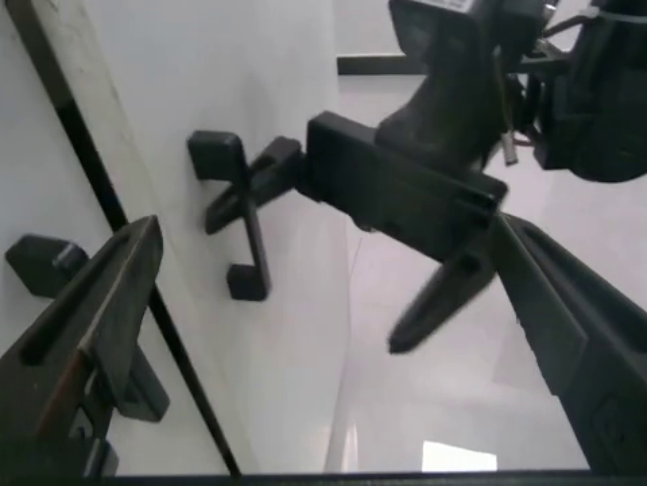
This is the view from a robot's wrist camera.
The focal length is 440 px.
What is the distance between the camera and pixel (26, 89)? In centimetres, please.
The depth is 14.9 cm.
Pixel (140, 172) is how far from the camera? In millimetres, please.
That's 183 mm.
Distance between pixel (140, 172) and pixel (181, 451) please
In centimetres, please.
Around 19.3 cm, point to point.
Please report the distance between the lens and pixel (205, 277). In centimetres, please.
24.2 cm, roughly.
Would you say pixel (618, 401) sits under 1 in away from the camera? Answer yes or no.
no
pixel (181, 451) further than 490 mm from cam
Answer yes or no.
no
